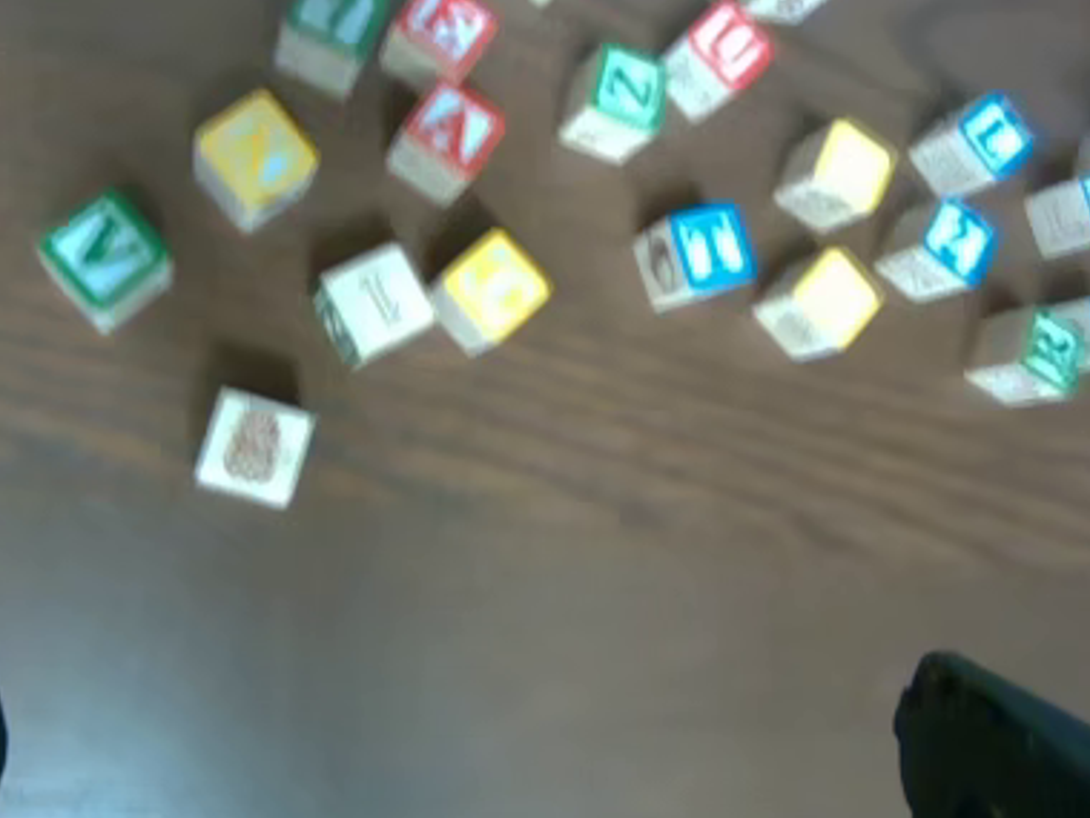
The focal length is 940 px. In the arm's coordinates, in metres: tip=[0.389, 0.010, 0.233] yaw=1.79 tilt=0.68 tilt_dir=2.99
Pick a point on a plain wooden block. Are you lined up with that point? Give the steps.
Plain wooden block: at (253, 452)
Where the gripper would land, going straight down: (244, 587)
Offset right in the picture ≈ -0.002 m
Offset up in the picture ≈ 0.043 m
Picture right, in the arm's axes = (cos(yaw), sin(yaw)) = (cos(1.79), sin(1.79)) = (-0.217, 0.976)
Picture up, in the arm's axes = (-sin(yaw), cos(yaw)) = (-0.976, -0.217)
Move = offset right × picture right + offset up × picture up = -0.002 × (-0.217, 0.976) + 0.043 × (-0.976, -0.217) = (-0.042, -0.011) m
Target = tip + move = (0.389, 0.010) + (-0.042, -0.011) = (0.347, -0.001) m
Distance to move = √((-0.042)² + (-0.011)²) = 0.043 m
Lined up (within 0.02 m)? 0.043 ≥ 0.02, so no
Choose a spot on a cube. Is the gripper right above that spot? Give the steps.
Cube: at (821, 302)
Where the gripper would land, going straight down: (244, 587)
Offset right in the picture ≈ 0.216 m
Offset up in the picture ≈ 0.111 m
Picture right, in the arm's axes = (cos(yaw), sin(yaw)) = (cos(1.79), sin(1.79)) = (-0.217, 0.976)
Picture up, in the arm's axes = (-sin(yaw), cos(yaw)) = (-0.976, -0.217)
Move = offset right × picture right + offset up × picture up = 0.216 × (-0.217, 0.976) + 0.111 × (-0.976, -0.217) = (-0.155, 0.187) m
Target = tip + move = (0.389, 0.010) + (-0.155, 0.187) = (0.234, 0.197) m
Distance to move = √((-0.155)² + 0.187²) = 0.243 m
Lined up (within 0.02 m)? 0.243 ≥ 0.02, so no
